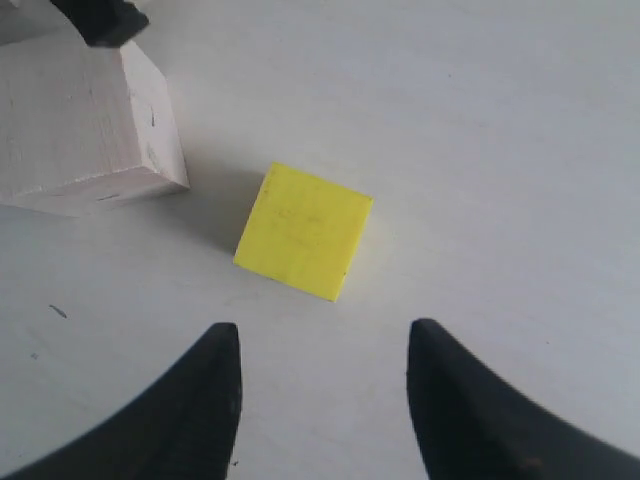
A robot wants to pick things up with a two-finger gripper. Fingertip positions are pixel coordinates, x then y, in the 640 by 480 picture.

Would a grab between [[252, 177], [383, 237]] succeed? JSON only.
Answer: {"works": true}

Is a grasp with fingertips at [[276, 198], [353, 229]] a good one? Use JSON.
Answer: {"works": false, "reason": "too_narrow"}

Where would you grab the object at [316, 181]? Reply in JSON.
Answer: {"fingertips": [[242, 209], [372, 258]]}

